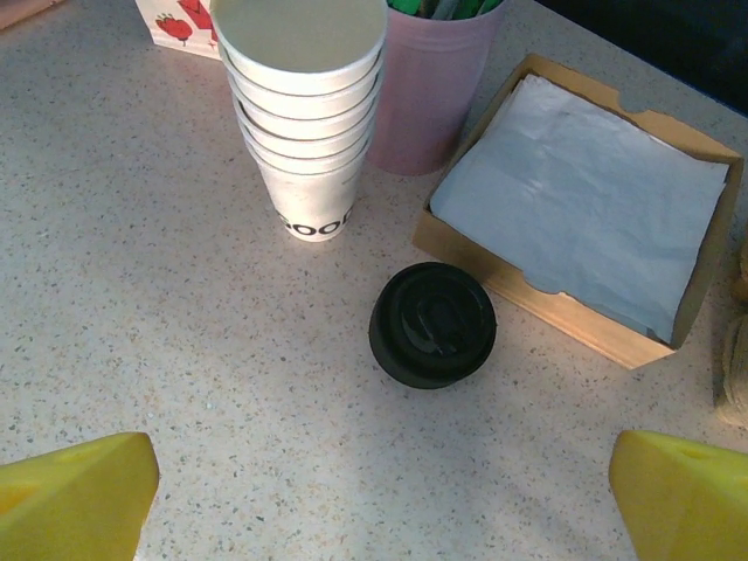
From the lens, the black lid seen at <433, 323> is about 12.5 in away.
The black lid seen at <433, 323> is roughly 3.7 in across.
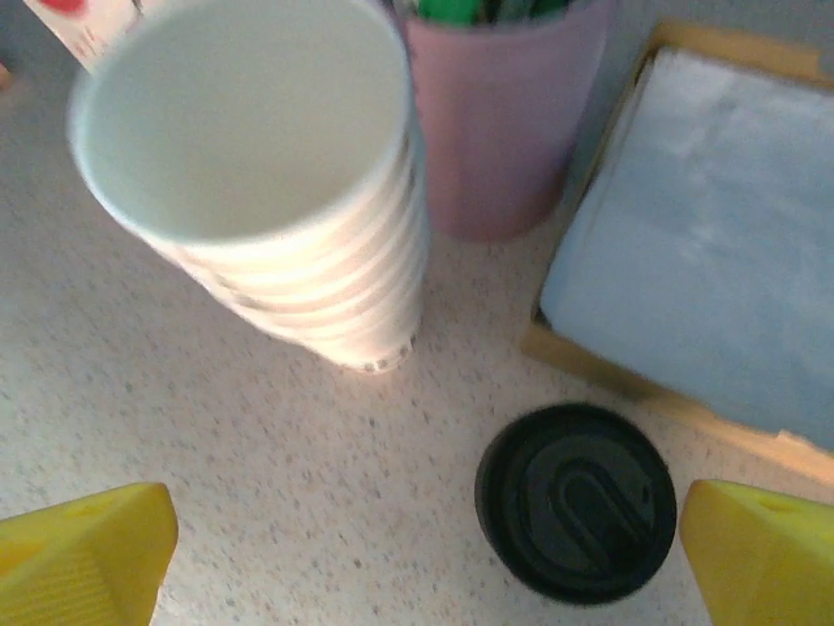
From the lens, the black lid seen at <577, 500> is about 8.8 in away.
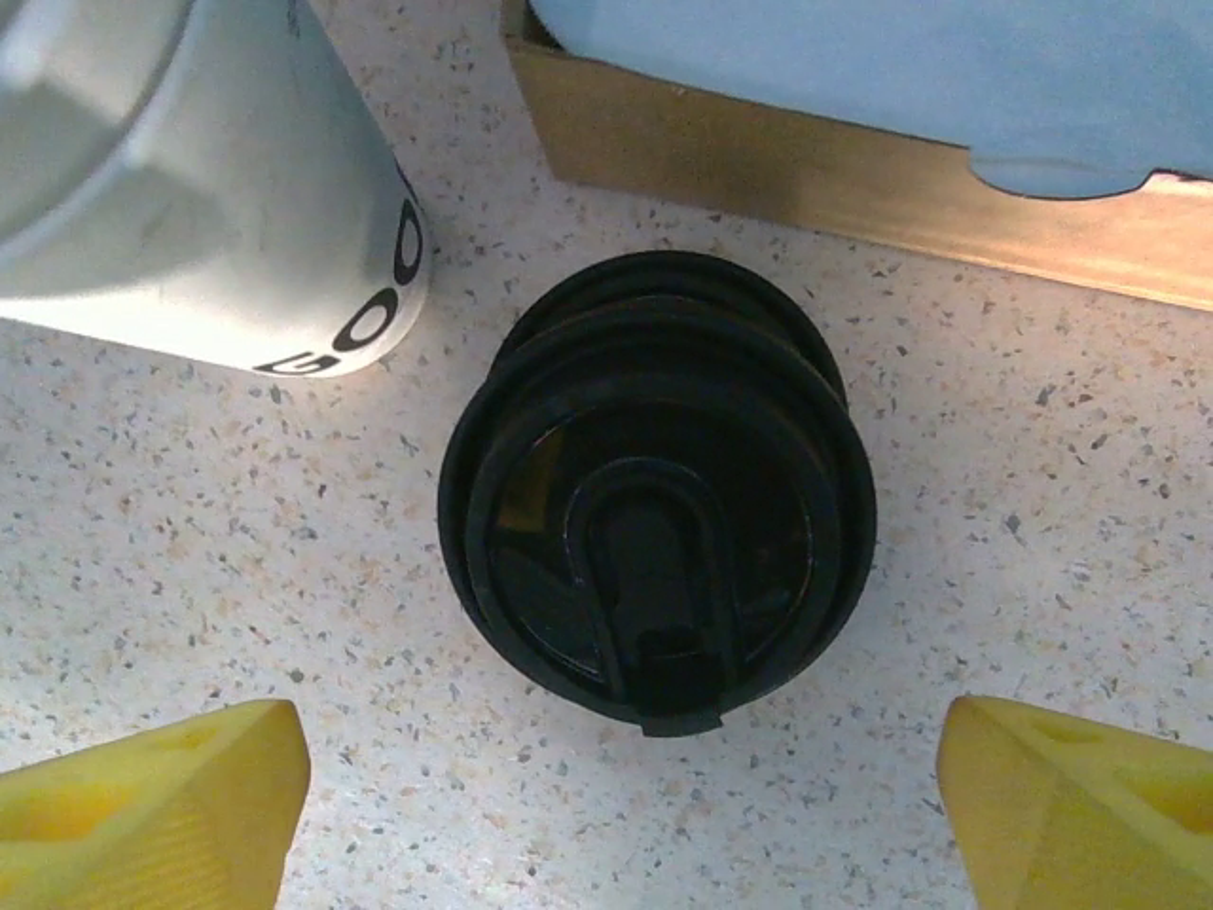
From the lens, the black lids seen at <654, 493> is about 5.2 in away.
